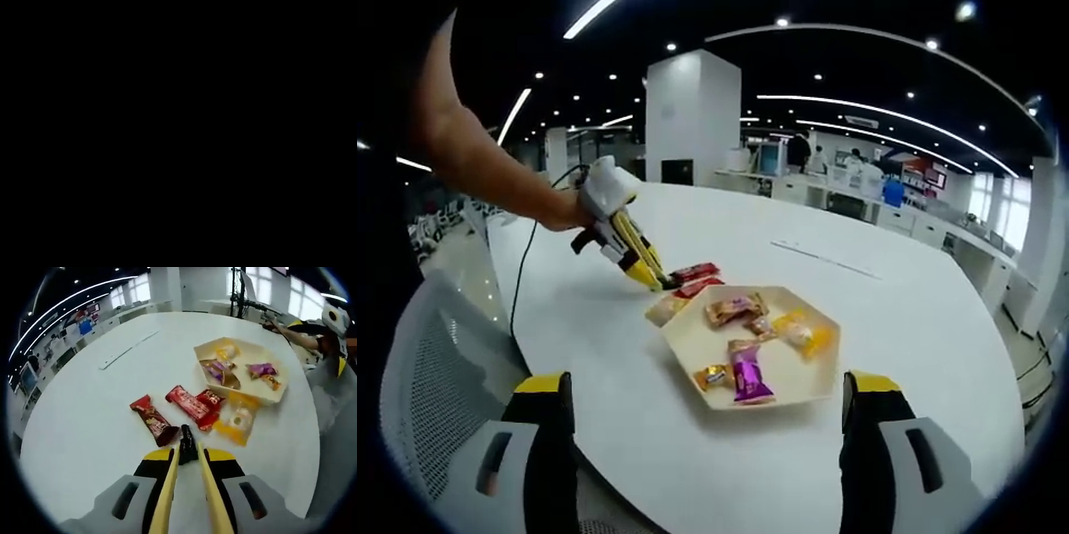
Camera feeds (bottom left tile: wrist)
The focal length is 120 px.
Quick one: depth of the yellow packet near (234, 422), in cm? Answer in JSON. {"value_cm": 14.0}
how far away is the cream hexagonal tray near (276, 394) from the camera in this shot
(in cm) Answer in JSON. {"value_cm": 17.1}
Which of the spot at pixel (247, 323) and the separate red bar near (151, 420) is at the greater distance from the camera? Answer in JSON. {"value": "spot at pixel (247, 323)"}
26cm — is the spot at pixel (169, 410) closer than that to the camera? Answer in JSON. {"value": true}
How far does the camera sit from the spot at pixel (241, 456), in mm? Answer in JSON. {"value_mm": 130}
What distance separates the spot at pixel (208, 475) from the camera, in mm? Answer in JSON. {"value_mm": 62}
